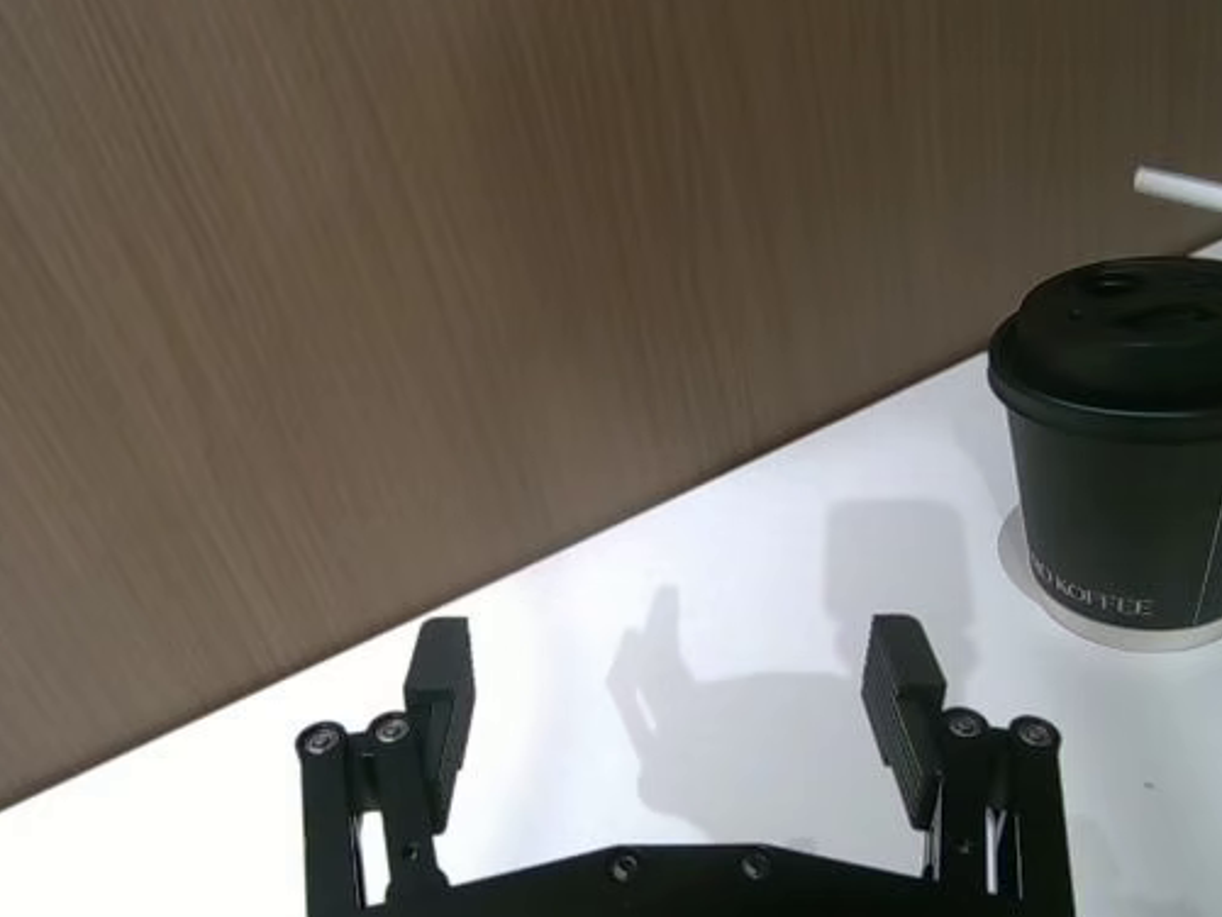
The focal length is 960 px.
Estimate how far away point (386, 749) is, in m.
0.144
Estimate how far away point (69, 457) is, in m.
0.317
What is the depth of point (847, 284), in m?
0.439
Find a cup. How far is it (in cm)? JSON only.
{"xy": [1159, 384], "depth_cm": 23.9}
